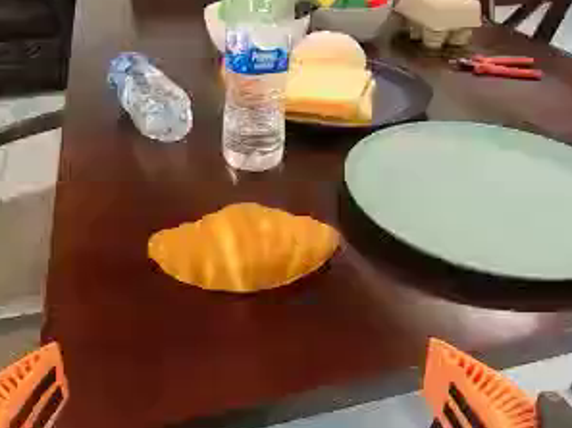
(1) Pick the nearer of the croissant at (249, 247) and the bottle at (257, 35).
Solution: the croissant
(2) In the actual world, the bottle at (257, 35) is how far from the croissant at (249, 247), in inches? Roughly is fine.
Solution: 8 in
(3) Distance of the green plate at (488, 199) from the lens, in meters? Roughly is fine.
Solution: 0.42 m
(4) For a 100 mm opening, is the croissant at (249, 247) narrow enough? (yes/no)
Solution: yes
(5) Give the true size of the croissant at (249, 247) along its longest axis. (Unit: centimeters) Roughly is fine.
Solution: 14 cm
